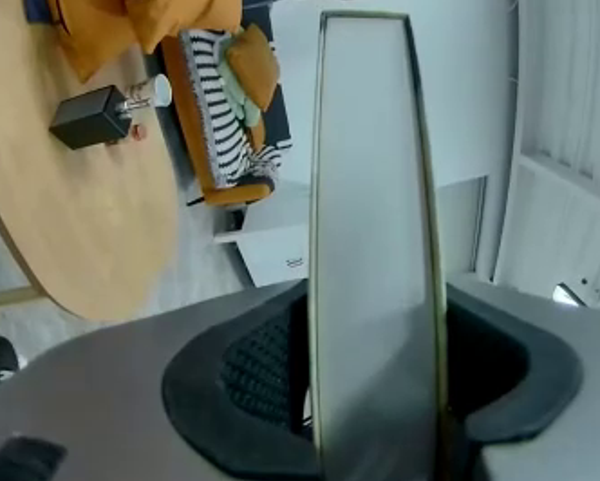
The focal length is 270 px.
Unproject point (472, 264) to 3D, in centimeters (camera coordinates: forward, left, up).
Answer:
(322.1, -220.6, -44.0)

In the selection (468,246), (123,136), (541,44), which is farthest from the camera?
(468,246)

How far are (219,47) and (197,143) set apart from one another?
526 mm

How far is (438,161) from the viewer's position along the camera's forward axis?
2.185 meters

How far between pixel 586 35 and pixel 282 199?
2759 millimetres

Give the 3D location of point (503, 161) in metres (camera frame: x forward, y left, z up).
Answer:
(2.171, -2.022, 0.687)

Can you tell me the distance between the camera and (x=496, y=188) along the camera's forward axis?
2.372 metres

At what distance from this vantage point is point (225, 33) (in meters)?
1.295

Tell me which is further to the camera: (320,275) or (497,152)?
(497,152)

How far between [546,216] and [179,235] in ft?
9.902

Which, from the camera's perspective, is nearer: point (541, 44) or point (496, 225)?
point (541, 44)

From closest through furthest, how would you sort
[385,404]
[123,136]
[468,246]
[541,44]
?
[385,404], [123,136], [541,44], [468,246]

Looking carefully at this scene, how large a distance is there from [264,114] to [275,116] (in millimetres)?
82

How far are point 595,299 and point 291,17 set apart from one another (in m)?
3.390

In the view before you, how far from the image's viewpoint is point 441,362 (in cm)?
8.6

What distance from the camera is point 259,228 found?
6.775 ft

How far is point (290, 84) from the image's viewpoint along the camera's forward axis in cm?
178.6

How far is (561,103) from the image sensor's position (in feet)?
4.478

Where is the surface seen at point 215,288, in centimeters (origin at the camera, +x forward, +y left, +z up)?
(200.7, 58.0, -34.1)

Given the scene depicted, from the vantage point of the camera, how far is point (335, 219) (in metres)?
0.098

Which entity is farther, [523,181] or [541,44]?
[523,181]

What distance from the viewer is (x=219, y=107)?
1.366 m

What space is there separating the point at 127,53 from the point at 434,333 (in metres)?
0.790
